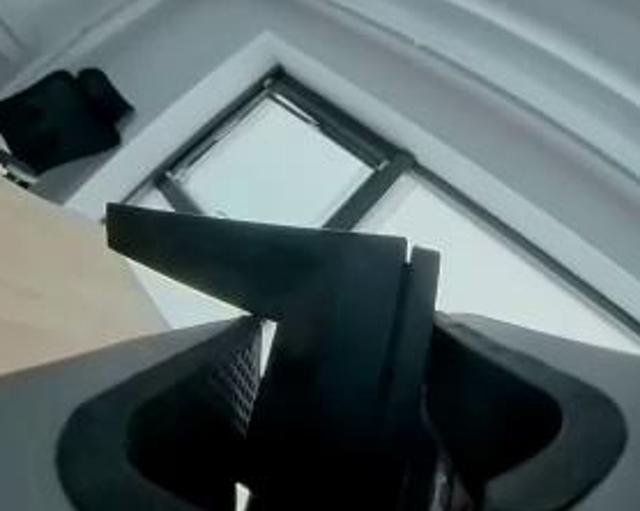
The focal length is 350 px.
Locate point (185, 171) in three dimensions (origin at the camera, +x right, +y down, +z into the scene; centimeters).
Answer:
(-73.5, -42.7, 179.6)

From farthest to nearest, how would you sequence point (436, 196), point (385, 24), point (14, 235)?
point (436, 196), point (385, 24), point (14, 235)

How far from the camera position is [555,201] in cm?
115.5

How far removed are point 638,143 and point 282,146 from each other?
1.555 m

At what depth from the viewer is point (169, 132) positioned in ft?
5.294

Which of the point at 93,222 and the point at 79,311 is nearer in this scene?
the point at 79,311

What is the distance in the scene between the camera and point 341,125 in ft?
5.478

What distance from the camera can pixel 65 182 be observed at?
4.820ft

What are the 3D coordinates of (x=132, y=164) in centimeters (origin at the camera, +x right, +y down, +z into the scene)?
(-94.0, -40.7, 158.9)

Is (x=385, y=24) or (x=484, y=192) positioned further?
(x=484, y=192)

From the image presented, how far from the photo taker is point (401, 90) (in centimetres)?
135.1

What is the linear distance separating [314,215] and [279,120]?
1.929 feet

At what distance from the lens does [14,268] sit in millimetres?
507

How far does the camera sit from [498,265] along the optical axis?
149.3cm

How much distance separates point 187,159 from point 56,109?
70.7cm

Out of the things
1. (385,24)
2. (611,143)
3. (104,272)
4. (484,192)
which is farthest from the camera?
(484,192)

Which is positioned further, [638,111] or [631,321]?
[631,321]

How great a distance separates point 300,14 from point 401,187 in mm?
1070

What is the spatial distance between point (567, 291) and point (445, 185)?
73.2 cm

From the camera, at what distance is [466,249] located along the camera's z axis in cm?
153.5

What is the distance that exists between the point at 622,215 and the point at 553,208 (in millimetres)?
300

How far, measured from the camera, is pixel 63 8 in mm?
1500

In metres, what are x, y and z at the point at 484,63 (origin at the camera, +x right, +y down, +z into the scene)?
(0.588, -0.646, 1.020)
